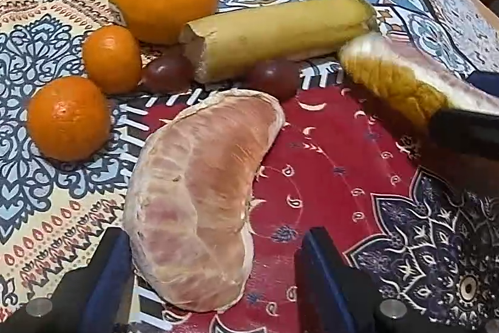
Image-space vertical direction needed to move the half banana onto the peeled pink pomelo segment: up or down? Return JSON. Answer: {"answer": "down"}
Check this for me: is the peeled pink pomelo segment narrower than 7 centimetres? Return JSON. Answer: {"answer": true}
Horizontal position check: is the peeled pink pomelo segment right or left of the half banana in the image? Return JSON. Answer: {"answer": "left"}
